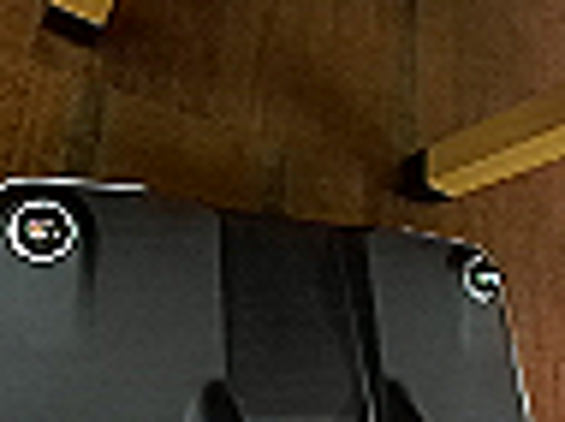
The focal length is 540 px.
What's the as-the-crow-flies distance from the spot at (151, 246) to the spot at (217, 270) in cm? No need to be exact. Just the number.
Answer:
7
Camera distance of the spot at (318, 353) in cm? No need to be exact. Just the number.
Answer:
60
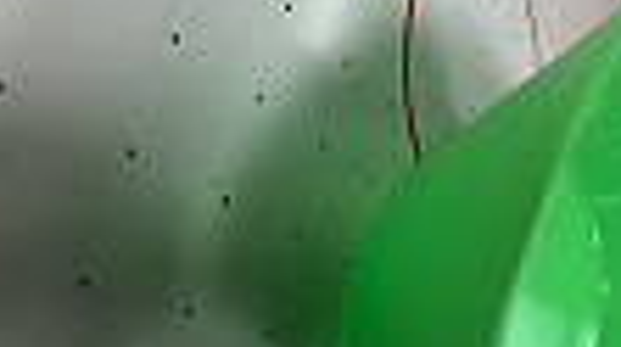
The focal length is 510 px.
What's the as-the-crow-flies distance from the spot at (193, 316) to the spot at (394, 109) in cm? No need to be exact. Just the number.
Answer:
9
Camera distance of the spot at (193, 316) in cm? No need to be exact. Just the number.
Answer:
11
